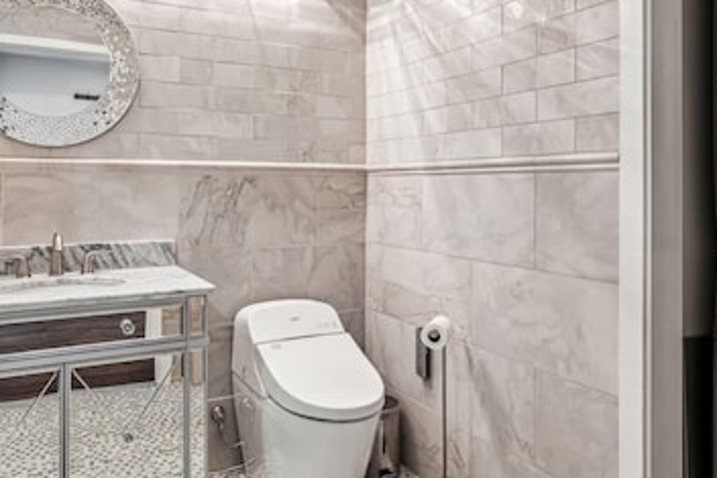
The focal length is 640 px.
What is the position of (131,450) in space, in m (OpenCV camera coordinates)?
(-0.71, 0.66, 2.09)

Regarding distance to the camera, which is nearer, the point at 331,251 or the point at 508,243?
the point at 508,243

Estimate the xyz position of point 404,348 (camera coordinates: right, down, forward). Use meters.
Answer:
(0.19, 0.45, 2.74)

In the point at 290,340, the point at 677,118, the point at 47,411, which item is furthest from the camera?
the point at 290,340

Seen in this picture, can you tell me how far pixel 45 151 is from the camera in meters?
2.34

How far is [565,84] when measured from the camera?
6.15 ft

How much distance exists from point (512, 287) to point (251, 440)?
1177 mm

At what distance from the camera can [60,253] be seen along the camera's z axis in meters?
2.32

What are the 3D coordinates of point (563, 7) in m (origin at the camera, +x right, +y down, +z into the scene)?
(0.61, -0.70, 1.86)

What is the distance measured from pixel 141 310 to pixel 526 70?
1.44 m

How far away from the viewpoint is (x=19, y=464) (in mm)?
1919

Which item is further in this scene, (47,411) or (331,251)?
(331,251)

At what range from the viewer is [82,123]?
2375 mm

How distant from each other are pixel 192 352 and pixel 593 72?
1525mm

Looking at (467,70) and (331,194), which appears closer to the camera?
(467,70)

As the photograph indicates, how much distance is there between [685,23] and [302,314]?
1739mm

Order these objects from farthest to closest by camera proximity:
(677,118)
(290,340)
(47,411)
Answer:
(290,340), (47,411), (677,118)

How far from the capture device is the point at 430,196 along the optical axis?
8.32 feet

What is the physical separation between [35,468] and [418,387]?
140 centimetres

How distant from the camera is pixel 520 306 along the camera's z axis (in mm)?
2120

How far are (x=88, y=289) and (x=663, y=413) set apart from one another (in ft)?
5.59

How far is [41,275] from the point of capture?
2329 mm

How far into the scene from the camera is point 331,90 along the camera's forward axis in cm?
288
